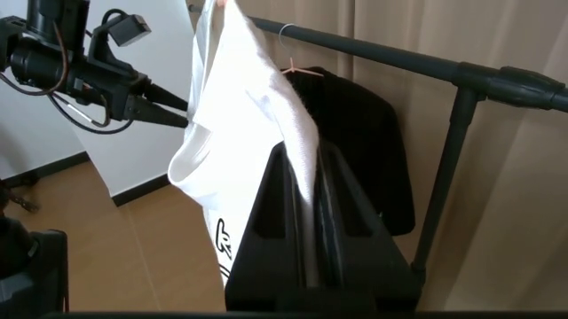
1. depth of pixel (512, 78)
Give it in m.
0.263 m
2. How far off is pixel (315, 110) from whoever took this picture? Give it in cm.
63.3 cm
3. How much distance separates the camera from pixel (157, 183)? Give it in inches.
84.4 in
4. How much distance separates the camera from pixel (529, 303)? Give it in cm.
63.7 cm
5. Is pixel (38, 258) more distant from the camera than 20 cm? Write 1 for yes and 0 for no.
1
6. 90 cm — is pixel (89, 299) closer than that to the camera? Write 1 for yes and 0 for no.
0
